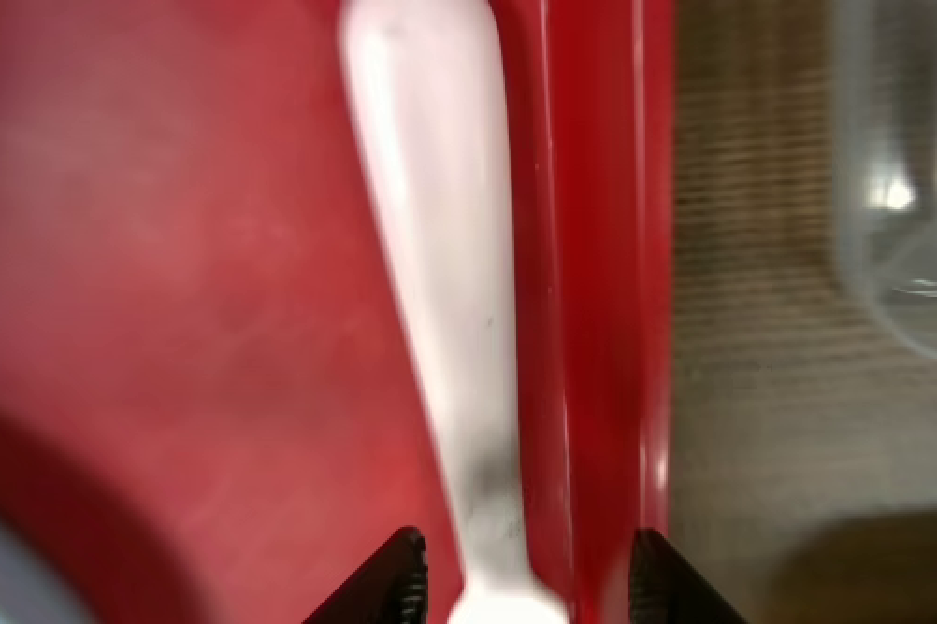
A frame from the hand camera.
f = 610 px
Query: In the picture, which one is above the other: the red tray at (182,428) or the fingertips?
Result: the red tray at (182,428)
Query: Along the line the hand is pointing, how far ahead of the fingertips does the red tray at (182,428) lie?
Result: 2.1 cm
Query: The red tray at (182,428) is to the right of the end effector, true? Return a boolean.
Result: false
